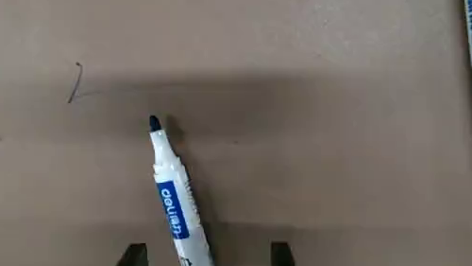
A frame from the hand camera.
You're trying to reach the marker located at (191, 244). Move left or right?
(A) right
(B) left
B
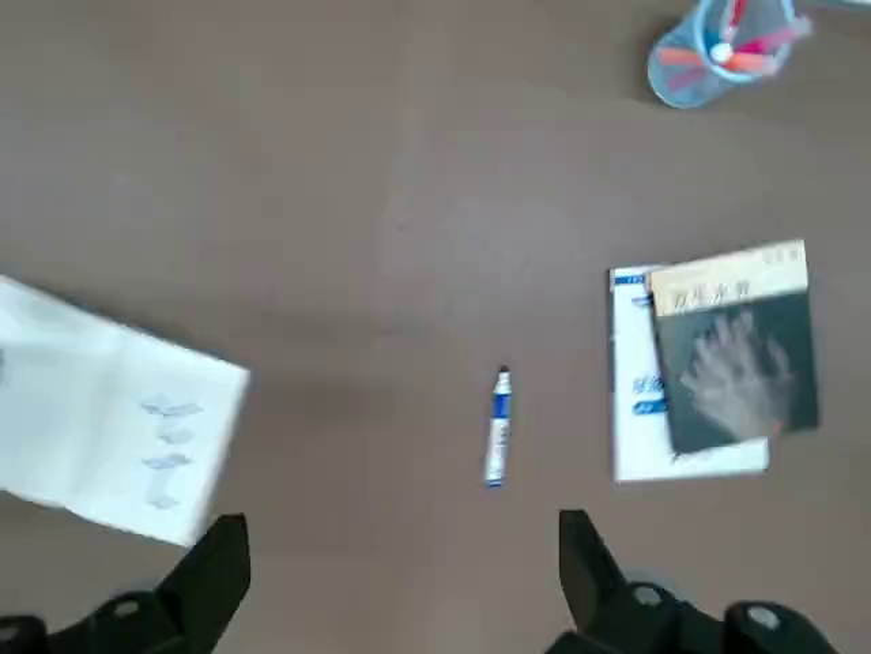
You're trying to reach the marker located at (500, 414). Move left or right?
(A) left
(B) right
B
